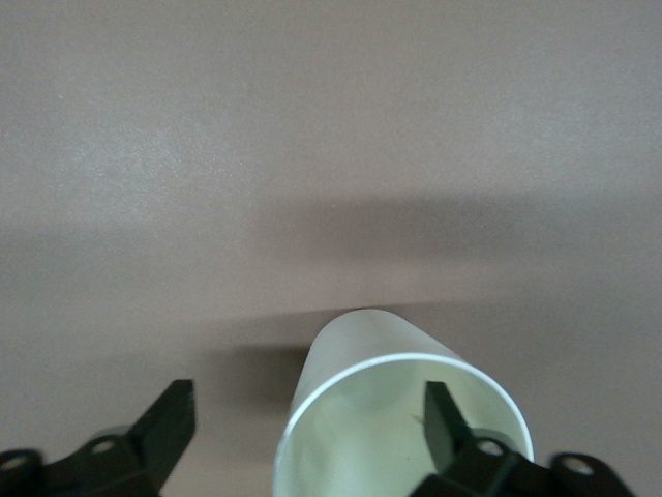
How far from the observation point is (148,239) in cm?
18.5

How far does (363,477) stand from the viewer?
0.512 ft

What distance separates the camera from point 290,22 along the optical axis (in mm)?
176

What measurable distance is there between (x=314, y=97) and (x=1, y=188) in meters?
0.15

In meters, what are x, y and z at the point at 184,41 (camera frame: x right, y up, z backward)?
(-0.066, 0.092, -0.174)

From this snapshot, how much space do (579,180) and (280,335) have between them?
163 millimetres

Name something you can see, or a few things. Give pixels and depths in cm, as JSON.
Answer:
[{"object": "cup", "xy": [361, 353], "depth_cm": 12.3}]

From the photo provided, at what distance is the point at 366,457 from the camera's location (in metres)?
0.17

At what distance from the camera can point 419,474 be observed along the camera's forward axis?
156 millimetres

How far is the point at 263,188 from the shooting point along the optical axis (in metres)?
0.18

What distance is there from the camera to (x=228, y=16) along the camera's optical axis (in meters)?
0.17

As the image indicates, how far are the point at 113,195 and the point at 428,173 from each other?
0.15 metres

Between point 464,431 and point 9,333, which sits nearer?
point 464,431

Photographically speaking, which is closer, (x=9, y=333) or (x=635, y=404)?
(x=9, y=333)

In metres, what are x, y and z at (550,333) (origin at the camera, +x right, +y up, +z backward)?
(0.110, -0.041, -0.202)

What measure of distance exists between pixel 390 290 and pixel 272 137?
9.1cm

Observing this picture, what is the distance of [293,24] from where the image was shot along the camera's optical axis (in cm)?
17.6

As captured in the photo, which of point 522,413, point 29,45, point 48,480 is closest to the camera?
point 48,480
